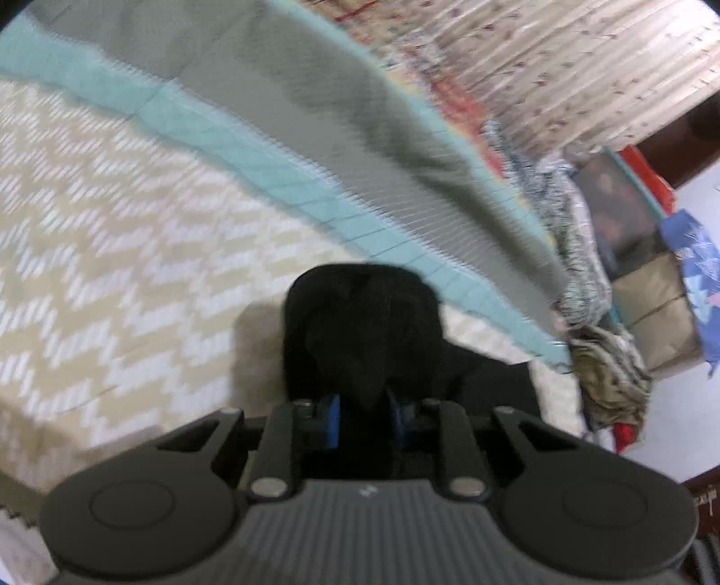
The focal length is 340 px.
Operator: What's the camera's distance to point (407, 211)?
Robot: It's about 47 cm away.
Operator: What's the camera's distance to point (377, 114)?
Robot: It's about 46 cm away.
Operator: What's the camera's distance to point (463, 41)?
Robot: It's about 90 cm away.
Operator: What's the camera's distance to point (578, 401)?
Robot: It's about 67 cm away.
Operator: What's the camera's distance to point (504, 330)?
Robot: It's about 53 cm away.
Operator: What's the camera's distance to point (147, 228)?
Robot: It's about 19 cm away.
